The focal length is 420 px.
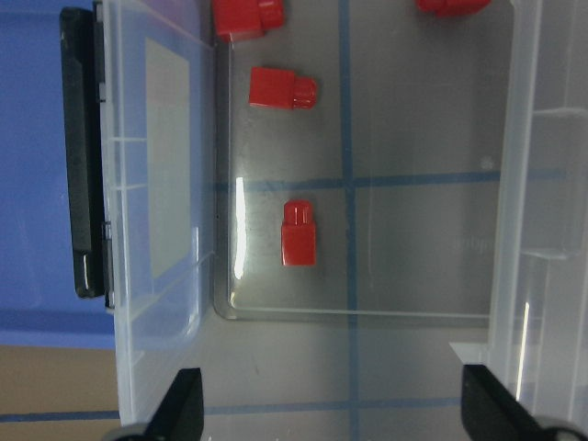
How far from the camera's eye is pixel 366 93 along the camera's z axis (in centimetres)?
36.1

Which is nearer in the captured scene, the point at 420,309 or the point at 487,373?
the point at 487,373

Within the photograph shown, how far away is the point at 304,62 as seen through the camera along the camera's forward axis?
35.6cm

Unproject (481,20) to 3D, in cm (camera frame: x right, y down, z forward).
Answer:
(15.4, -16.7, 35.5)

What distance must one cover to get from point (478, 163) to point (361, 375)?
229 mm

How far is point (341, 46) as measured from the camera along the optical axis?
0.35m

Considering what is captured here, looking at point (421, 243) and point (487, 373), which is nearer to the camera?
point (487, 373)

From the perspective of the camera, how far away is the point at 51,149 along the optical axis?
1.250ft

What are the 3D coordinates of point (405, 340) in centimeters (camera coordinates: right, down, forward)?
(10.4, 11.6, 40.9)

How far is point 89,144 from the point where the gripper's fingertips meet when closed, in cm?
18.6

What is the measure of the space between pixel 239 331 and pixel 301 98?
0.22 meters

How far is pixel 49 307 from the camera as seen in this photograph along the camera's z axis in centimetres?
40.7

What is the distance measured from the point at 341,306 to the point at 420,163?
0.491 feet

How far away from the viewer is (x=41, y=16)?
362 millimetres

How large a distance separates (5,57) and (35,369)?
29.6 centimetres

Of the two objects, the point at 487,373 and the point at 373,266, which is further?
the point at 373,266

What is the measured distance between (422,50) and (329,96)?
3.39 inches

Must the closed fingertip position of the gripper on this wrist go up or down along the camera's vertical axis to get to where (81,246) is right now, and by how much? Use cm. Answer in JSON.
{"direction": "up", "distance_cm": 4.2}

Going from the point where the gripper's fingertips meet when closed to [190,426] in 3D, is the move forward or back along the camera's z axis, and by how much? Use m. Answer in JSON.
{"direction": "back", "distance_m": 0.029}

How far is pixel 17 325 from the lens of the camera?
0.41 metres

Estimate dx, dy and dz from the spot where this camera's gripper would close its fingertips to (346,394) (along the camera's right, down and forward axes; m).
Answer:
(0.036, 0.115, 0.260)

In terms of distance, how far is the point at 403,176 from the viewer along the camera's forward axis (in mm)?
379

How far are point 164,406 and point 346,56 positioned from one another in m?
0.31

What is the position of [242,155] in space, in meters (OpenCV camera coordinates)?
(-0.049, -0.056, 0.372)

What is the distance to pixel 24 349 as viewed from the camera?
421 millimetres
